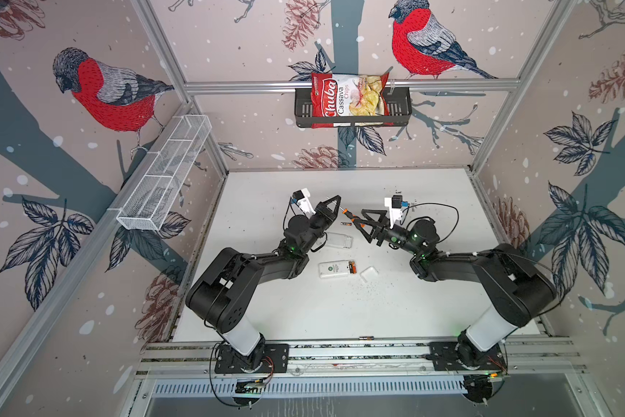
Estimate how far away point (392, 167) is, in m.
1.27
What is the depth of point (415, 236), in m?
0.68
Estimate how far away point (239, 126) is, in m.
1.11
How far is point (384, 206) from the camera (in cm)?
74.0
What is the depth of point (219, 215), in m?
1.08
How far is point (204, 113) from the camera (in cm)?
104.8
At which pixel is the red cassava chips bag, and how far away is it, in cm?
(332, 95), 88.3 cm
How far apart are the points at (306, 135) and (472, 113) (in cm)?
68.7
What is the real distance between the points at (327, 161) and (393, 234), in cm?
60.3
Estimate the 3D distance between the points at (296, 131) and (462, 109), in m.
0.68
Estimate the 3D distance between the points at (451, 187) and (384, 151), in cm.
33.9
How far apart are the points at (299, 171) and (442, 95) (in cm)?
69.3
